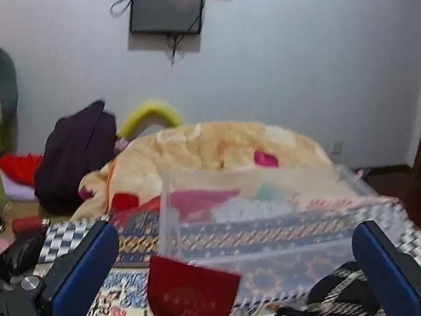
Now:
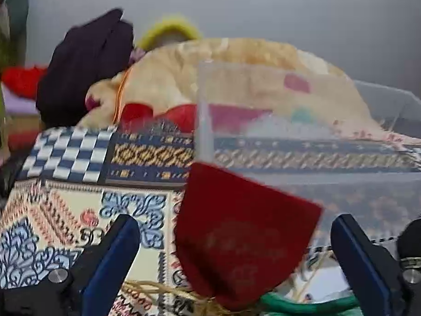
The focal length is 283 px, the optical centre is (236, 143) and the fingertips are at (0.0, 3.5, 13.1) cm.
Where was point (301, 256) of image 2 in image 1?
[231, 306]
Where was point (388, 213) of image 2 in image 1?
[321, 270]
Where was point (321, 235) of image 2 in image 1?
[259, 292]
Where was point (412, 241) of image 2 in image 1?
[316, 292]
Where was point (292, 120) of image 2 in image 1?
[254, 199]
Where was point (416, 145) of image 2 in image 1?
[362, 205]
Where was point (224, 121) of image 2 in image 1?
[197, 207]
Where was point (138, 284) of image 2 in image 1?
out of view
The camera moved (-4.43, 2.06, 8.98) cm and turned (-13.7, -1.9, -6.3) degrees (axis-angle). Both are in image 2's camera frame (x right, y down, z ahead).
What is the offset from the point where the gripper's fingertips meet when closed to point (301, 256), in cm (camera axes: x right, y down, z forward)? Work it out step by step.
Match in image 1: (231, 306)
Lens distortion: too large to triangulate
Depth by eye ≈ 13.8 cm
Right of the camera ≈ 3.4 cm
Down from the camera ≈ 6.0 cm
From the fingertips = (right, down, depth) − fingertips = (3.4, 6.0, 13.8) − (0.0, 3.5, 13.1) = (3.4, 2.5, 0.7) cm
Would closing now pinch that exact spot? no
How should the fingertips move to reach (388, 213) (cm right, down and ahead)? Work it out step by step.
Match in image 1: (321, 270)
Lens distortion: too large to triangulate
Depth by eye ≈ 17.4 cm
Right of the camera ≈ 10.7 cm
Down from the camera ≈ 4.9 cm
From the fingertips = (right, down, depth) − fingertips = (10.7, 4.9, 17.4) − (0.0, 3.5, 13.1) = (10.7, 1.4, 4.3) cm
Would closing now pinch that exact spot? no
